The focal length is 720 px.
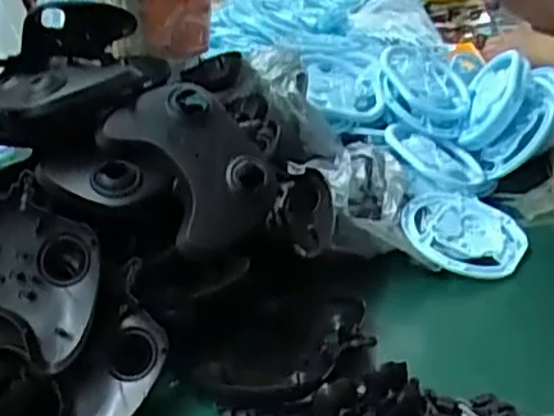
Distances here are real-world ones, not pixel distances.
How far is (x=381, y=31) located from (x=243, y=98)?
2.718ft

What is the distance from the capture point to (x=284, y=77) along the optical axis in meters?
0.612

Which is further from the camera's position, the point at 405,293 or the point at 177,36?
the point at 177,36

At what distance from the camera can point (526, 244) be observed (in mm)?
615

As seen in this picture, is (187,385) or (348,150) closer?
(187,385)

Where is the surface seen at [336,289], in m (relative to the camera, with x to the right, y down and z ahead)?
(0.045, 0.062, 0.545)

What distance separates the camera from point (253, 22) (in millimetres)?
1276

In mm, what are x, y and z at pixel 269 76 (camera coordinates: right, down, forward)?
(-6, -112, 613)

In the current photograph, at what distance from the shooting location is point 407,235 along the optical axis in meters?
0.582

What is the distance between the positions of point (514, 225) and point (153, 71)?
1.137 ft

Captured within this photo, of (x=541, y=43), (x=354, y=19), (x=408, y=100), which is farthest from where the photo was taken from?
(x=354, y=19)

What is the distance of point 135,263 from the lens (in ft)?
1.483

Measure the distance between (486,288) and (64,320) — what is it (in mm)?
323

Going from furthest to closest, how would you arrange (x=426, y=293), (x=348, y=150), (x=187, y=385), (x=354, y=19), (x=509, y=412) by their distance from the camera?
(x=354, y=19) > (x=348, y=150) > (x=426, y=293) > (x=187, y=385) > (x=509, y=412)

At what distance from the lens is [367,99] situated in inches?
28.71

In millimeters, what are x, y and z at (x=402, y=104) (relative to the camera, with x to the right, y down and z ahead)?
(126, -104, 727)

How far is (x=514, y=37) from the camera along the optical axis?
1063 millimetres

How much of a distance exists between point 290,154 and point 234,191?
15.3 cm

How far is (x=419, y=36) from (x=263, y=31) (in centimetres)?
35.6

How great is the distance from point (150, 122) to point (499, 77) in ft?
1.394

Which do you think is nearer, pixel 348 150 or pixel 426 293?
pixel 426 293

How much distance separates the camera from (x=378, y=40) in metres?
1.359

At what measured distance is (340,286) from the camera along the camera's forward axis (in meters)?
0.551
